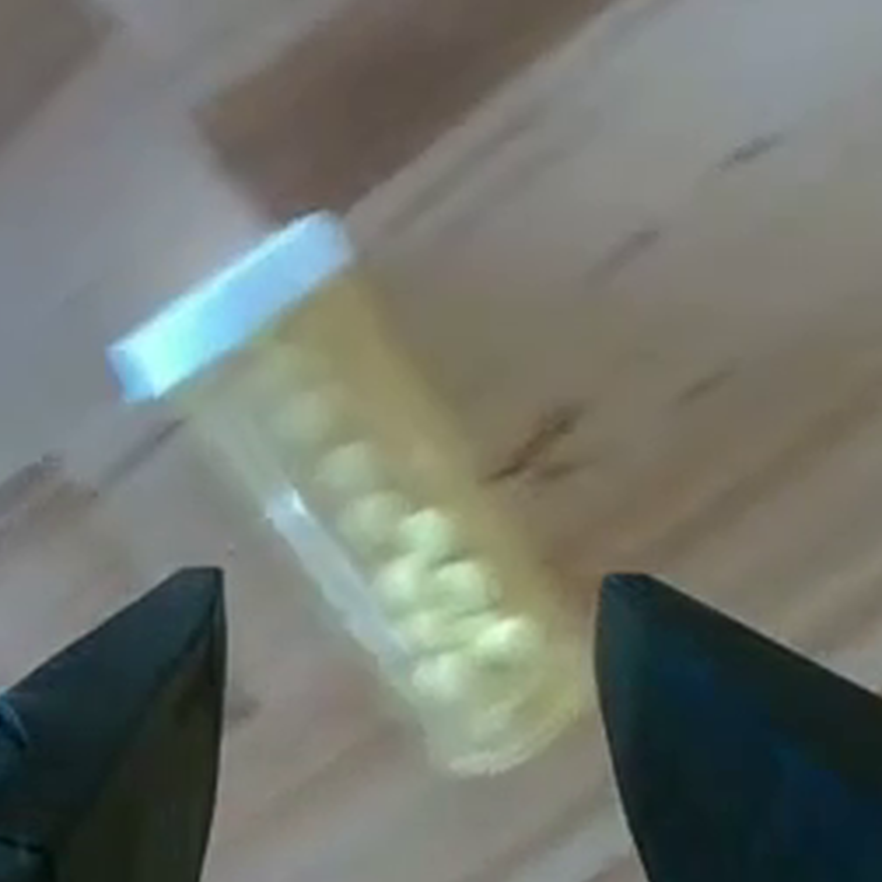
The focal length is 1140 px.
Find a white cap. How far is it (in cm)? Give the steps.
Position in the image: (229, 309)
Endpoints: (121, 386), (341, 232)
Apparent span = sqrt((341 - 121)^2 + (386 - 232)^2) = 269 px
True span: about 3.6 cm
Distance from the camera = focal length * true span / apparent span = 1140 * 3.6 / 269 = 15.3 cm
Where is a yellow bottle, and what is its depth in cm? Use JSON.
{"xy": [376, 547], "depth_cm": 14.7}
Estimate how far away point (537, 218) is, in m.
0.143
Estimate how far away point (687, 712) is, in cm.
8.6
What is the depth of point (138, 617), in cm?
9.2
